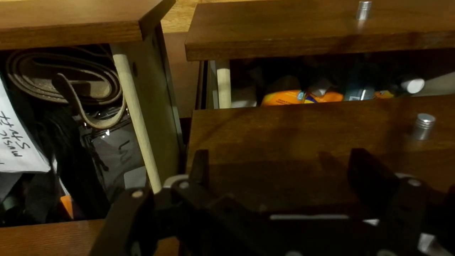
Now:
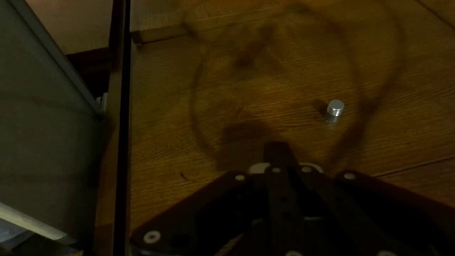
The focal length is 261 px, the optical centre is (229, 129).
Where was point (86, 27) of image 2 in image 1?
[180, 105]
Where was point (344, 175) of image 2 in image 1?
on the gripper
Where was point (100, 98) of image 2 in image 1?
[185, 145]
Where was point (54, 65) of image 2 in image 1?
[173, 121]
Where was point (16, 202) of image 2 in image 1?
[160, 178]
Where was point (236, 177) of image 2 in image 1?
on the gripper
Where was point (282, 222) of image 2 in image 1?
on the gripper
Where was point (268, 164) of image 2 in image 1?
on the gripper
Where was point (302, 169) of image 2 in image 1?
on the gripper
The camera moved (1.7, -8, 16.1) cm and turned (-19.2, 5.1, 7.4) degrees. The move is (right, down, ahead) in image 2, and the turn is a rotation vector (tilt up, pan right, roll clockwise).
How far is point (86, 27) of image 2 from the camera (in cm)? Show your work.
In image 1: (180, 105)
Lens distortion: small
Without the rotation = (180, 105) rotated by (19.2, -5.1, -7.4) degrees = (141, 18)
Shift in x = 141 - 86 = 55 px
Pixels from centre = 141 - 229 = -88 px
Depth = (focal length · move right - pixels from centre · move ahead) / shift = (261 · 1.7 - (-88) · 16.1) / 55 = (443.7 - (-1416.8)) / 55 = 1860.5 / 55 = 33.8 cm
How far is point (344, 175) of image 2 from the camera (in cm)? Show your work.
In image 1: it moves with the camera, so can't triangulate
Depth ≈ 12.0 cm
